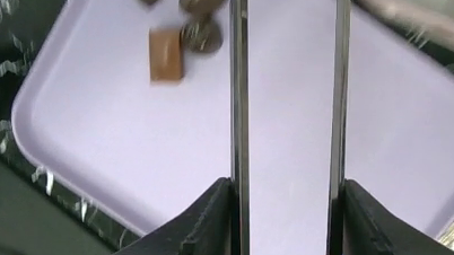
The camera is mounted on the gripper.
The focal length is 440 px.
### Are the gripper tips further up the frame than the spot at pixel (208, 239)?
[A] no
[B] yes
[B] yes

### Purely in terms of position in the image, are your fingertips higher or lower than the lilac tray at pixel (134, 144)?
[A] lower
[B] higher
[A] lower

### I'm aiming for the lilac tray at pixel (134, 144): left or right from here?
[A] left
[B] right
[A] left

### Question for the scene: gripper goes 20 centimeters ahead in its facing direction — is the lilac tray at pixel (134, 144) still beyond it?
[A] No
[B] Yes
[A] No

